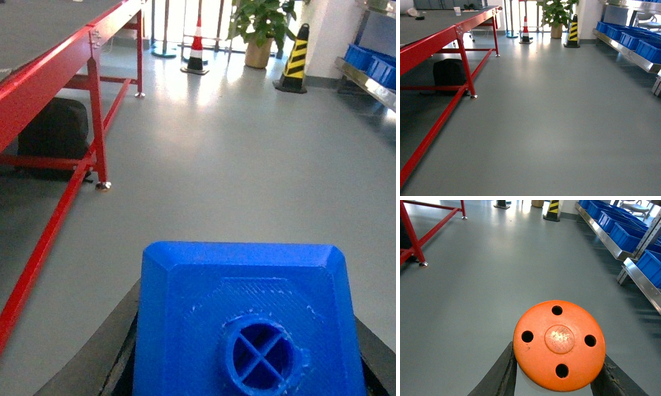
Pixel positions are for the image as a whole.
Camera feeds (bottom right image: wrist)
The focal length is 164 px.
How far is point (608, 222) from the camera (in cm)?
203.3
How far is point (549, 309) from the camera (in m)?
0.080
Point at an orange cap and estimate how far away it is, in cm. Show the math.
Location: (558, 345)
Edges: (513, 345), (604, 345)
Apparent span = 604 - 513 = 91 px
Actual span ≈ 4.1 cm
Distance = focal length · actual span / apparent span = 164 · 4.1 / 91 = 7.4 cm
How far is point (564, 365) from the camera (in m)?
0.070
